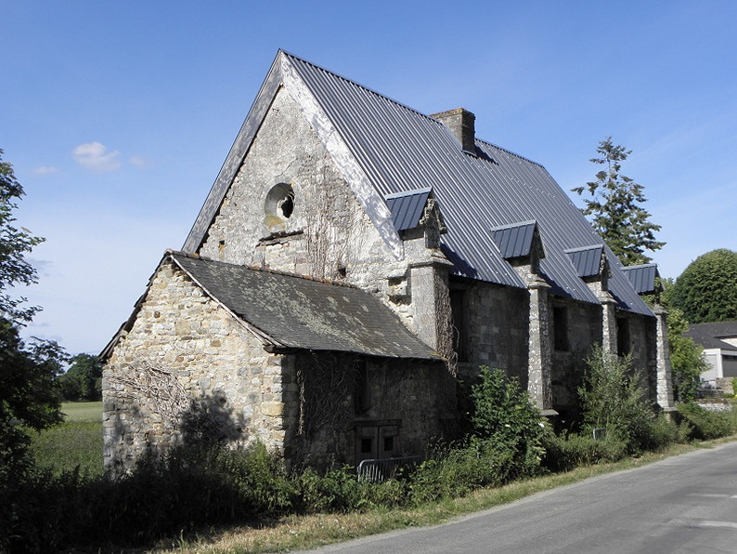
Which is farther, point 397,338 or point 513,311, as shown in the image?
point 513,311

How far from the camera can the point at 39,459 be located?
1781 cm

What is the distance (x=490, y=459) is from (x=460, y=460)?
66cm

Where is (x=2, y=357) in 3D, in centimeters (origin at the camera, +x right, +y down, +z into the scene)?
(-485, 106, 1040)

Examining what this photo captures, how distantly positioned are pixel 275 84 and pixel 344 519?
37.1ft

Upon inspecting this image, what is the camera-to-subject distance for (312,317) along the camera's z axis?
14023 millimetres

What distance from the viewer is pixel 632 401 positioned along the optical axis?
2080 cm

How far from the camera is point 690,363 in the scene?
43281 mm

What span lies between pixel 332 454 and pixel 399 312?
4.19 meters

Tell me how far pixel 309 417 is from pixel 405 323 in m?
4.20

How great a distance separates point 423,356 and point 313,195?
522cm

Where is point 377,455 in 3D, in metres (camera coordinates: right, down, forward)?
(0.16, 3.17, 14.01)

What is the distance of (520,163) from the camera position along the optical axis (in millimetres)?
28297

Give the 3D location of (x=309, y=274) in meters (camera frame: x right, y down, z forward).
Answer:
(-1.36, -0.05, 18.06)

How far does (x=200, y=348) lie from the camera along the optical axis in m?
13.2

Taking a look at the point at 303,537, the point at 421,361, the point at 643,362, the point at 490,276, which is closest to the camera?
the point at 303,537

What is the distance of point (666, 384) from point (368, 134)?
15.3m

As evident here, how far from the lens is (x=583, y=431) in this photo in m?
20.4

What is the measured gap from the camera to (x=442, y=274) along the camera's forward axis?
16.2 meters

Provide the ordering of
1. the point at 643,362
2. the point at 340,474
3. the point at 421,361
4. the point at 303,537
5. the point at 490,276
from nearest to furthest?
the point at 303,537
the point at 340,474
the point at 421,361
the point at 490,276
the point at 643,362

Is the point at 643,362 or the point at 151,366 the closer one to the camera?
the point at 151,366

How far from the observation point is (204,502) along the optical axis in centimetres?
1054
